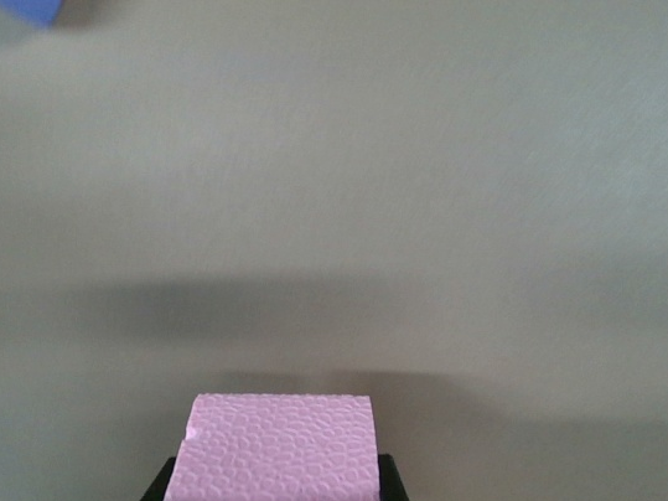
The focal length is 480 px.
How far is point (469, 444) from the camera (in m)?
0.215
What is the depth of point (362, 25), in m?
0.201
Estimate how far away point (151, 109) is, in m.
0.221
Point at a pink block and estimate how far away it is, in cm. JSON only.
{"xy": [275, 474], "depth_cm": 12.6}
